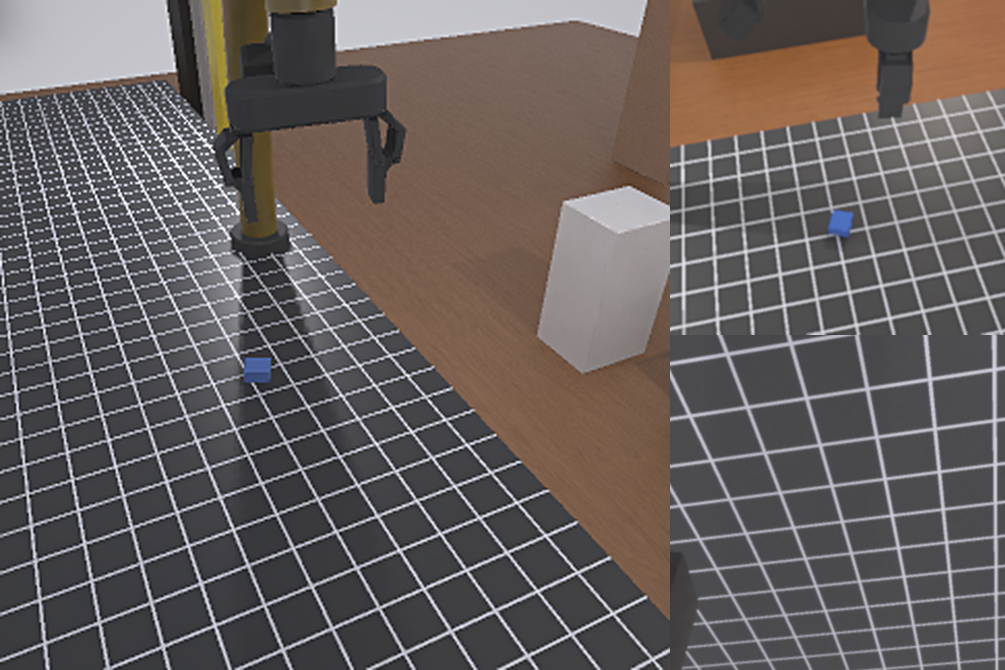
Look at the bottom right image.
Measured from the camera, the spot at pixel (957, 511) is 0.450 metres away.
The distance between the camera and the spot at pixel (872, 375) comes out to 0.362 metres.
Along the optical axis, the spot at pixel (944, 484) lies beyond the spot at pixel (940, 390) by 0.060 metres.
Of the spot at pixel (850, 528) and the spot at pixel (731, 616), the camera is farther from the spot at pixel (731, 616).
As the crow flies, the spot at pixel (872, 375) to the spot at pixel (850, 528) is 0.148 metres.
